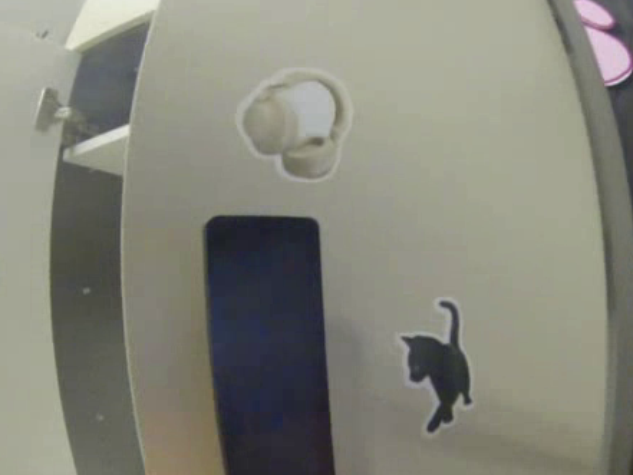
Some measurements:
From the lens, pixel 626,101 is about 0.560 meters away.
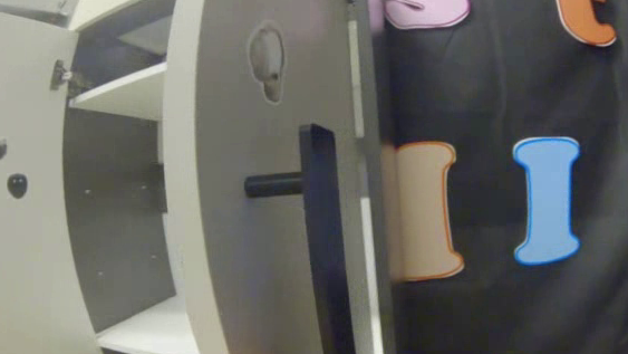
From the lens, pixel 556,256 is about 0.595 meters away.
